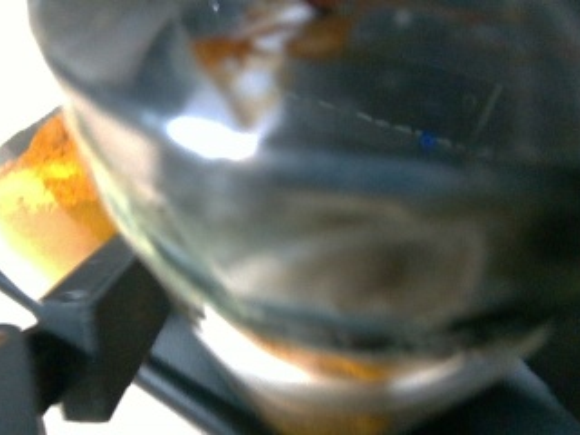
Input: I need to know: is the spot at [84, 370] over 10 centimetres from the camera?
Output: no
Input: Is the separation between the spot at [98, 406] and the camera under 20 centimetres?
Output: yes
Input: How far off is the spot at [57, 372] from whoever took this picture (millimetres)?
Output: Its depth is about 68 millimetres.
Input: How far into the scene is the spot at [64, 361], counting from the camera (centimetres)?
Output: Looks like 7 centimetres.
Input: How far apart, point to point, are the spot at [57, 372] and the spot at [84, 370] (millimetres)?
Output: Straight line: 5 millimetres.
